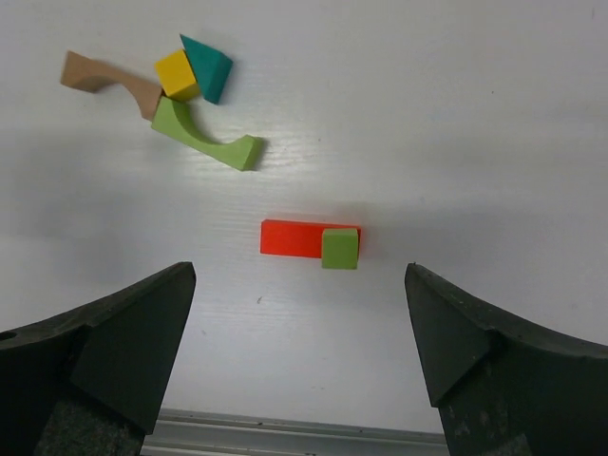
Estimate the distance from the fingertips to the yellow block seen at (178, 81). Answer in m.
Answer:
0.19 metres, roughly.
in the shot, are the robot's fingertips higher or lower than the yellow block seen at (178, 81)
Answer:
The robot's fingertips are lower in the shot.
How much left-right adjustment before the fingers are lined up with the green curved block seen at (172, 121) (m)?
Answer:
Looks like 0.10 metres to the left.
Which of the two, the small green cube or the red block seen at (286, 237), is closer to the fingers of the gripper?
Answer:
Closest is the small green cube.
